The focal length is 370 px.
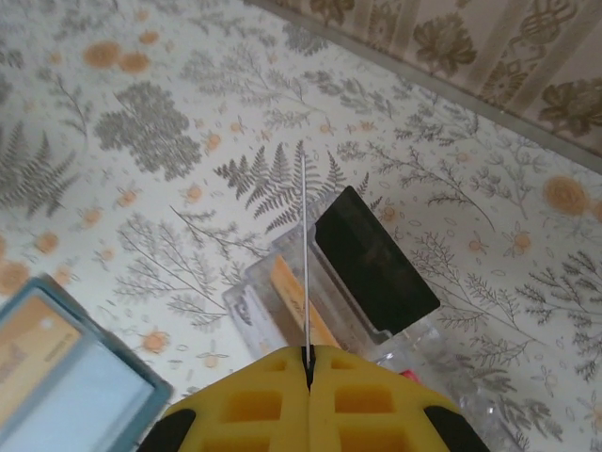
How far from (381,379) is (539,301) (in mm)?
293

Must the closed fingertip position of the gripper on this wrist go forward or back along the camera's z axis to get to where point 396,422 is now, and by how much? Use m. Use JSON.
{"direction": "back", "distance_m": 0.034}

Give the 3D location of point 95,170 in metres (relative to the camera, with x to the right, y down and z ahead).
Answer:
(-0.201, -0.053, 0.352)

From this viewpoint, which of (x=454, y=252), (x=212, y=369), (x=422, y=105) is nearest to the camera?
(x=212, y=369)

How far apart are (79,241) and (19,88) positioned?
203mm

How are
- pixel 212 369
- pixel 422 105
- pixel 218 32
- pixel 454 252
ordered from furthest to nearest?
pixel 218 32
pixel 422 105
pixel 454 252
pixel 212 369

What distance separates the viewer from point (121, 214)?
0.34 m

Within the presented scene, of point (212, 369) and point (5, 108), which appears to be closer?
point (212, 369)

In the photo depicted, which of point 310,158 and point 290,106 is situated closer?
point 310,158

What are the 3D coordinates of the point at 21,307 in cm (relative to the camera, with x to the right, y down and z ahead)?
(-22.8, 6.6, 29.3)

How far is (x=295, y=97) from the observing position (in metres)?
0.38

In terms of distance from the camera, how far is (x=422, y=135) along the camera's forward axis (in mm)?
362

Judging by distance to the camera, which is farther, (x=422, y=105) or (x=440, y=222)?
(x=422, y=105)

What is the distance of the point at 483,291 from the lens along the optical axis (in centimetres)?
30.5

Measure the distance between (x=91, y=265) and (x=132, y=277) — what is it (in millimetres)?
39

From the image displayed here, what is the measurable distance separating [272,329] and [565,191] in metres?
0.30

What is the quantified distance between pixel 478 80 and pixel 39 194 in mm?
451

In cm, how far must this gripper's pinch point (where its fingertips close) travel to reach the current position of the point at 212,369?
21.9

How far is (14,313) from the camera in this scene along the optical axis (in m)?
0.29

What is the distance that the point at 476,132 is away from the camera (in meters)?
0.36

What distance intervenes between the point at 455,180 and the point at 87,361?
347 mm

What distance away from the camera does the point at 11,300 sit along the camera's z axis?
0.30 m

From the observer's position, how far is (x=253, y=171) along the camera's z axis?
1.144 ft

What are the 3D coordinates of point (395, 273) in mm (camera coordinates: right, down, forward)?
(51, 27, 206)

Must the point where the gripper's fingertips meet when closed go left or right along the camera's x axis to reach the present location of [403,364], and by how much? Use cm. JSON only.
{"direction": "right", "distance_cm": 5.8}

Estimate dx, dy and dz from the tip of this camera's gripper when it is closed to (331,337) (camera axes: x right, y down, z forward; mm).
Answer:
(16, 32, 128)

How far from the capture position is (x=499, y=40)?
335mm
